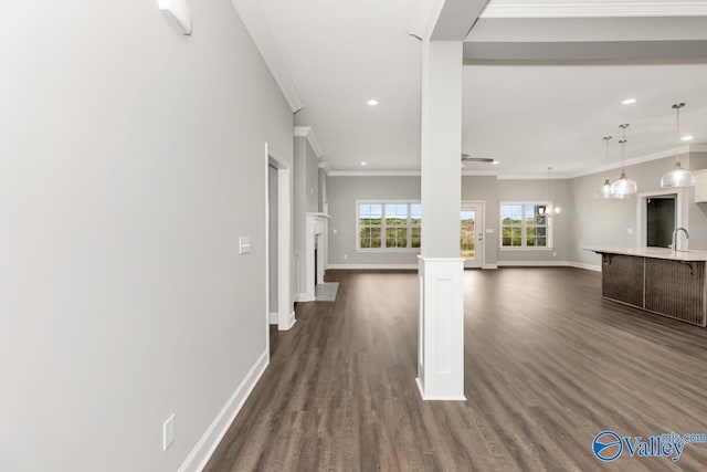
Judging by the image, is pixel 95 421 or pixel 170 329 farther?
pixel 170 329

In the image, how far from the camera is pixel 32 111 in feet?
2.77

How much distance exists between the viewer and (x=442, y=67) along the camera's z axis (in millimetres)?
2412

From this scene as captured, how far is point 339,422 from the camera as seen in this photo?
2104 millimetres

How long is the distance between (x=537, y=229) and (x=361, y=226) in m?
5.52

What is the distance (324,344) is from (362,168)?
649cm

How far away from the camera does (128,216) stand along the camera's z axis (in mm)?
1191

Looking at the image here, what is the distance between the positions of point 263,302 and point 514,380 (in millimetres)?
2124

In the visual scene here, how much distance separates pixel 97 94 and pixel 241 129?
1316mm

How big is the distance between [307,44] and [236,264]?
1.97 m

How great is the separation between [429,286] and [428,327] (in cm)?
29

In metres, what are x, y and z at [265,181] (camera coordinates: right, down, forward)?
(-0.75, -0.46, 2.88)

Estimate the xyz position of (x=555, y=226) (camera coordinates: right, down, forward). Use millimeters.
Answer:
(6199, -306, 10445)

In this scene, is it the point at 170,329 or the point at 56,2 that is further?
the point at 170,329

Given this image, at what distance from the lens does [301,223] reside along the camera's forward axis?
5.20m

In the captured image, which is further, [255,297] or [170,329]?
[255,297]

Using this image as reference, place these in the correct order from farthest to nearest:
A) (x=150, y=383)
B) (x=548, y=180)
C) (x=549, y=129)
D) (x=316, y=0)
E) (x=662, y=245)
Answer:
(x=548, y=180), (x=662, y=245), (x=549, y=129), (x=316, y=0), (x=150, y=383)

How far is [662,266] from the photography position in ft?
15.1

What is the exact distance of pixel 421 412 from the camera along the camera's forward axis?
222 cm

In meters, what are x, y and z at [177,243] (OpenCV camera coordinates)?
(-0.79, 0.03, 1.52)

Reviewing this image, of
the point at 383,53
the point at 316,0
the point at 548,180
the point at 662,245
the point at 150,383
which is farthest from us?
the point at 548,180

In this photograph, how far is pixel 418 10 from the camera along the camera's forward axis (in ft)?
7.82

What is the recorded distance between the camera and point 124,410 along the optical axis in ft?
3.88
